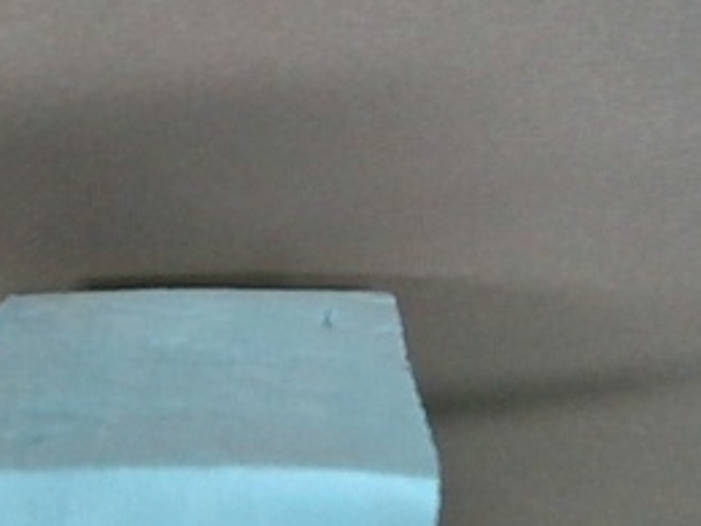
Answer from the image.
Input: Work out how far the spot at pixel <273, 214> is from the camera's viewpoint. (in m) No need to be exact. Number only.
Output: 0.17
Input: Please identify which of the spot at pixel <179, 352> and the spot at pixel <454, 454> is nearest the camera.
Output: spot at pixel <179, 352>
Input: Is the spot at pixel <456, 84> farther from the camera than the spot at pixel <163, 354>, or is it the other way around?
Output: spot at pixel <456, 84>
